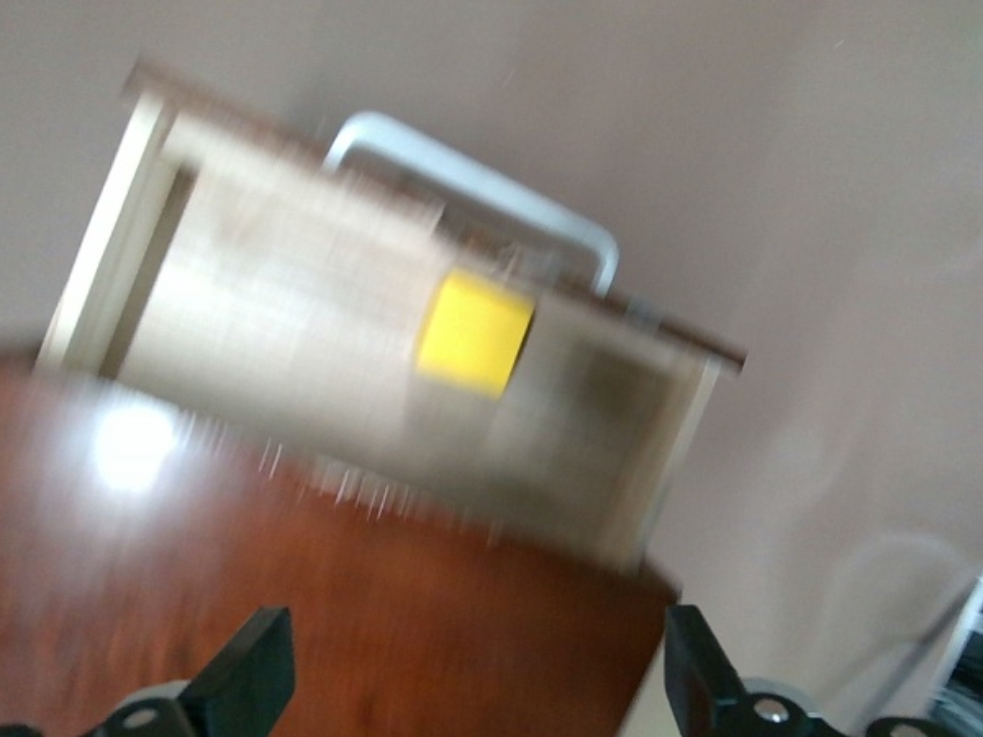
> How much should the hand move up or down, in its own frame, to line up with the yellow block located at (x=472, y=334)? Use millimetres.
The gripper's vertical error to the yellow block located at (x=472, y=334), expressed in its own frame, is 82 millimetres up.
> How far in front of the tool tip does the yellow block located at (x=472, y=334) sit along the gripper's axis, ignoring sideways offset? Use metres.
0.198 metres or so.
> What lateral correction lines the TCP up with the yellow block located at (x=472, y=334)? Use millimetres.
12 millimetres to the left to line up with the yellow block located at (x=472, y=334).
